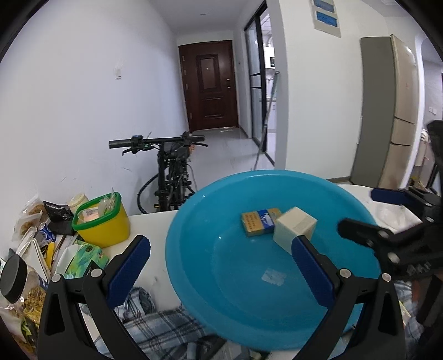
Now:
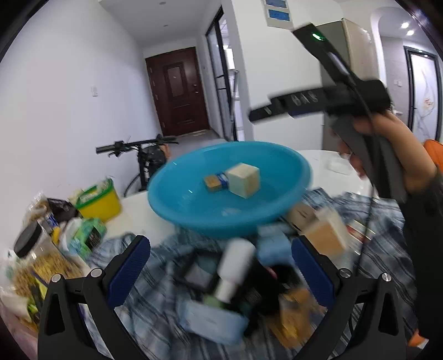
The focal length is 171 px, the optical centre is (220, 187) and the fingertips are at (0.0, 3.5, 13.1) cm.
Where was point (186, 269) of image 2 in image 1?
[212, 356]
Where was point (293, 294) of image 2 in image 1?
out of view
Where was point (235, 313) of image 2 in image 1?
out of view
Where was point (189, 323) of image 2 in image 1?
out of view
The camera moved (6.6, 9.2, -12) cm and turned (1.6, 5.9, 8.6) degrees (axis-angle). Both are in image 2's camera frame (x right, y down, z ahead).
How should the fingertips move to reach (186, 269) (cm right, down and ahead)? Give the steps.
Same point in image 1: (212, 356)
Lens distortion: too large to triangulate
Depth by eye ≈ 25.4 cm
Right of the camera ≈ -5.7 cm
Down from the camera ≈ 13.6 cm
Offset = (right, down, depth) - fingertips = (-5.7, 13.6, 25.4) - (0.0, 3.5, 13.1) = (-5.7, 10.1, 12.3) cm
Between the fingers? no
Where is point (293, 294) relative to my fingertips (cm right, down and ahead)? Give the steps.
Same point in image 1: out of view, so can't triangulate
Depth by eye ≈ 14.1 cm
Right of the camera ≈ 7.6 cm
Down from the camera ≈ 11.3 cm
Offset = (right, down, depth) - fingertips = (7.6, 11.3, 14.1) - (0.0, 3.5, 13.1) = (7.6, 7.8, 1.0) cm
Between the fingers? no
